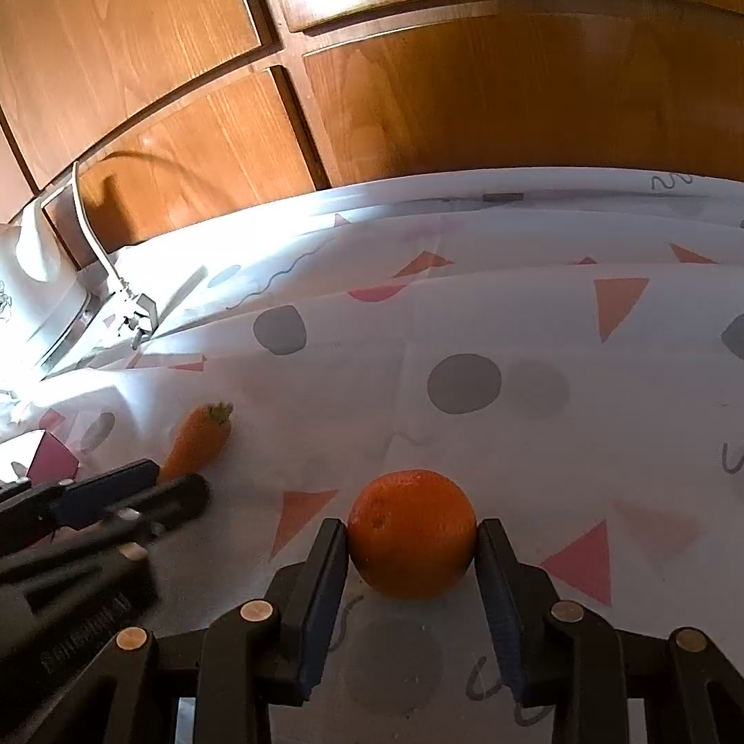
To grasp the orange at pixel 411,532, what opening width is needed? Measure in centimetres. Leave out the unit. 3
